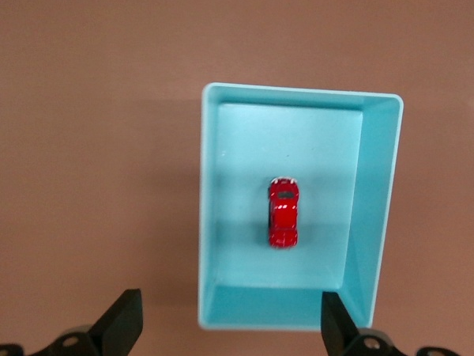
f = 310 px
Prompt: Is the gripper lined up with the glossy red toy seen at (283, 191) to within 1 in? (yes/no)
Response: No.

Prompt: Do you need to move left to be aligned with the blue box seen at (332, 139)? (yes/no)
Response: No.

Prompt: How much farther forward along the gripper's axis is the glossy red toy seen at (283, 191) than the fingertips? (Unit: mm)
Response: 292 mm.

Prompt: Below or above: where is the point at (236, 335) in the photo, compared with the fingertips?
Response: Below.

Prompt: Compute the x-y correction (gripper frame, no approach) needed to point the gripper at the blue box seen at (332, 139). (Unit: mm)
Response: Right: 135 mm / up: 98 mm.

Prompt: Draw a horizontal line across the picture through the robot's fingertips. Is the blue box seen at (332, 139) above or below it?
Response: Above.

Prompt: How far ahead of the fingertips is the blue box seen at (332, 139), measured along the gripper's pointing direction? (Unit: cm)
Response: 32.3 cm.

